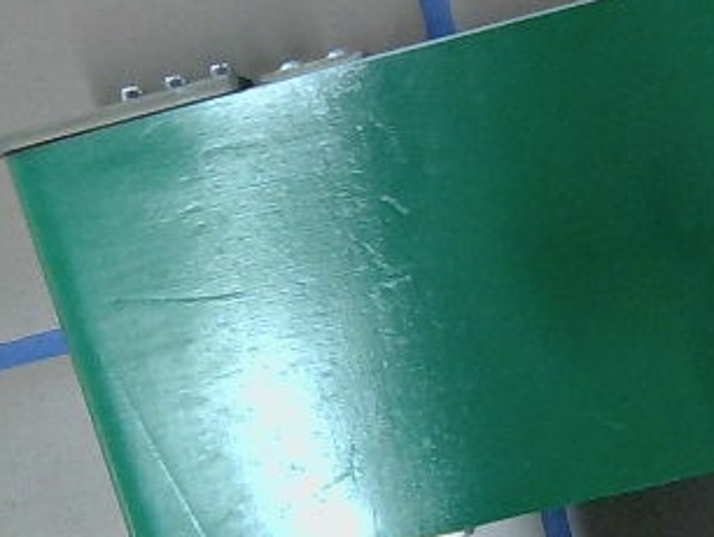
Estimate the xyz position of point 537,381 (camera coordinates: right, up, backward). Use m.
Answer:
(0.056, -0.035, -0.331)

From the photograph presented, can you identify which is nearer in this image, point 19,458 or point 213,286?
point 213,286

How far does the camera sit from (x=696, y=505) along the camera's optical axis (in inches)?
15.74

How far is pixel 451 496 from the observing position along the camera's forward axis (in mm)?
338

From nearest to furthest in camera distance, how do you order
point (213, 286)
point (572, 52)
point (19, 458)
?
point (572, 52), point (213, 286), point (19, 458)

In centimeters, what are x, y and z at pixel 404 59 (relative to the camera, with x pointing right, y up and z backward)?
(1.5, 6.2, -32.9)

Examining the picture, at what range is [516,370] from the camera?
1.089ft

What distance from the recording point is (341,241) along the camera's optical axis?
1.105ft

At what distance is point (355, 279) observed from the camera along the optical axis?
337 mm

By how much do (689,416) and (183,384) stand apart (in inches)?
6.29

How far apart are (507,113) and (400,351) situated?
80 mm

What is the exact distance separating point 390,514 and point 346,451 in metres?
0.025

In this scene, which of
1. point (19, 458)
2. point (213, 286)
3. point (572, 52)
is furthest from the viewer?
point (19, 458)

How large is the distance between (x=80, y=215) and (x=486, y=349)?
5.19 inches

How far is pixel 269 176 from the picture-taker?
0.338m

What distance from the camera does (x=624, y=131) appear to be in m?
0.322

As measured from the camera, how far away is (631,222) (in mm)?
324

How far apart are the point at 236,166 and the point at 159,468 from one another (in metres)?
0.099

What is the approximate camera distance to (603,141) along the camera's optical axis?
323 millimetres

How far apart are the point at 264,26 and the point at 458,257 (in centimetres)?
12.9

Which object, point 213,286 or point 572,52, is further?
point 213,286

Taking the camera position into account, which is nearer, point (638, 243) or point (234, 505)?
point (638, 243)

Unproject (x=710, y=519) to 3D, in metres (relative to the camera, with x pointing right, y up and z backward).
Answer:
(0.136, -0.097, -0.400)
